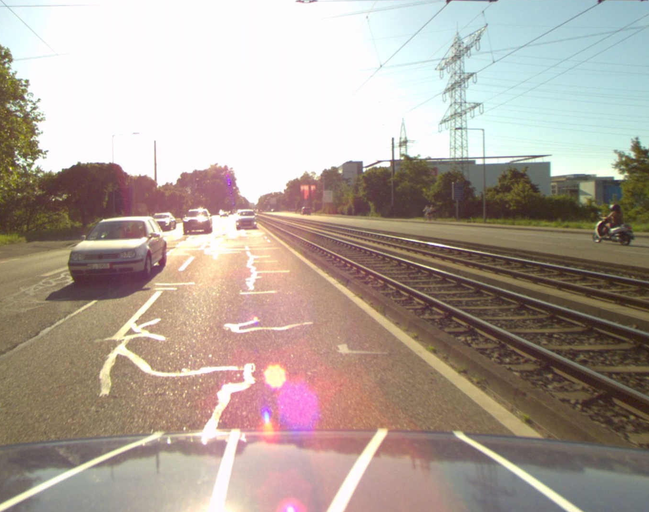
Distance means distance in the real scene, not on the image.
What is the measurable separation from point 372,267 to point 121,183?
91.0ft

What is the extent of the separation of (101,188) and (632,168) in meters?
41.2

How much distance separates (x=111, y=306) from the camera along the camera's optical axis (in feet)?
23.5

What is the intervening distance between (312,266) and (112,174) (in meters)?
26.7

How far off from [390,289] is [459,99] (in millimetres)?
83021

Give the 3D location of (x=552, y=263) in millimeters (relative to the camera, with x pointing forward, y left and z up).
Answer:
(13158, -5811, -98)

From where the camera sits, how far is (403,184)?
62.6 meters

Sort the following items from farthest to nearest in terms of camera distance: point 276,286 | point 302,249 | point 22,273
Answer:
point 302,249 → point 22,273 → point 276,286

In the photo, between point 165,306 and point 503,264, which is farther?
point 503,264

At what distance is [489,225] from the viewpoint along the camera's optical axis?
117 feet

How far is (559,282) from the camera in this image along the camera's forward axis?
1106 cm

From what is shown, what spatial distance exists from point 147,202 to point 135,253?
47.7 metres

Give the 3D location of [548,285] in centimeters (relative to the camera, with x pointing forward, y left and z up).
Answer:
(972, -419, -50)

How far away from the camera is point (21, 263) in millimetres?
13584

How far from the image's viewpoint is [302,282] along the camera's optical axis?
9.50m

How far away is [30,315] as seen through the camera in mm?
6552

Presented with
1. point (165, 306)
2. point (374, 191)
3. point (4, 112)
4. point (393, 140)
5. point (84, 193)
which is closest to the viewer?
point (165, 306)

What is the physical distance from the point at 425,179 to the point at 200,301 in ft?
189

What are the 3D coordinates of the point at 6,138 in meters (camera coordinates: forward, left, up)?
(19.81, 17.01, 6.17)

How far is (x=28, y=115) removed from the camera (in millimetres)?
19765

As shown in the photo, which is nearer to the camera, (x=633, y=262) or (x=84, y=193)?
(x=633, y=262)

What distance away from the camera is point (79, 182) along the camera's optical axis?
30.1 m

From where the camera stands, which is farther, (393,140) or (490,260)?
(393,140)
